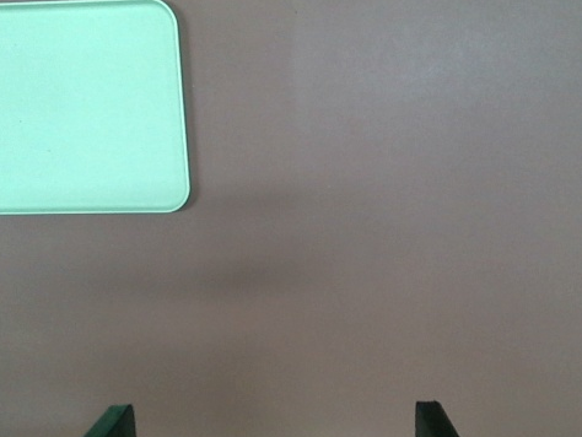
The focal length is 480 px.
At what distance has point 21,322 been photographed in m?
0.706

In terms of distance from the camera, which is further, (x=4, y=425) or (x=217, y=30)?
(x=4, y=425)

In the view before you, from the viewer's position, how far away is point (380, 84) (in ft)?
1.917

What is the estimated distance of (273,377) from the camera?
68.2cm

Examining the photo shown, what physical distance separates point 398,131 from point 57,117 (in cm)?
44.2

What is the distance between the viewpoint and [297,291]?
65.1cm

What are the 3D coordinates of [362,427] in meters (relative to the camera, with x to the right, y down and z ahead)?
(0.106, 0.309, 0.684)

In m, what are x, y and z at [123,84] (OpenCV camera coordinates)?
(-0.213, -0.171, 0.616)

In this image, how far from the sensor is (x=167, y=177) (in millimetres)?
635

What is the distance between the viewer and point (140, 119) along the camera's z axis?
62.4cm

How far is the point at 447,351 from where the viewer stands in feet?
2.121

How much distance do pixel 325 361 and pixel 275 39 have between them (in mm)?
434

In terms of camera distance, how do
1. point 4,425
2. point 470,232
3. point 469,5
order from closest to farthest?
point 469,5 < point 470,232 < point 4,425

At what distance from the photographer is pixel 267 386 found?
0.686 m

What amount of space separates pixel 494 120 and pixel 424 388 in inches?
14.83

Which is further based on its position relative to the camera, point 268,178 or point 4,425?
point 4,425

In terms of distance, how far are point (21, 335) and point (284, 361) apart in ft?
1.295

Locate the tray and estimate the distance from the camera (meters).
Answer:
[48, 106], 0.631 meters
